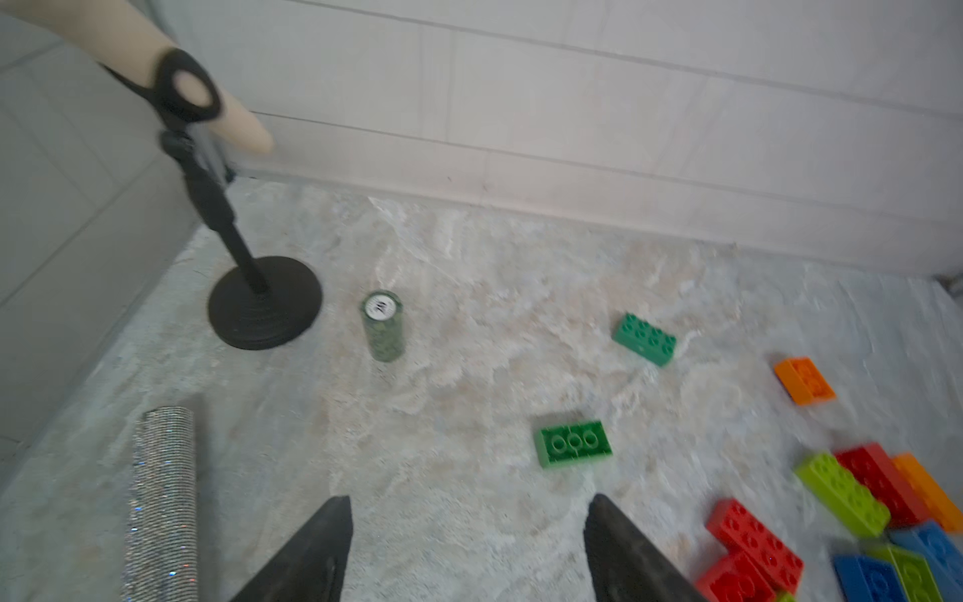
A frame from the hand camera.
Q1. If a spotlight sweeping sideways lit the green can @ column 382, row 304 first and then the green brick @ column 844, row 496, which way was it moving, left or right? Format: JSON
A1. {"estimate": "right"}

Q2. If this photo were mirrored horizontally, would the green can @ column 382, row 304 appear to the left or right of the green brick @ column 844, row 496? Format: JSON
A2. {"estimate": "right"}

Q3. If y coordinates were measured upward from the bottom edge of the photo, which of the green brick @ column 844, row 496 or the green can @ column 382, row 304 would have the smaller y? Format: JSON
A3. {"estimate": "the green brick"}

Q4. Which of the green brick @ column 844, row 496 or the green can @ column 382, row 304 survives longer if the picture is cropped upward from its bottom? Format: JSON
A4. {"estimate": "the green can"}

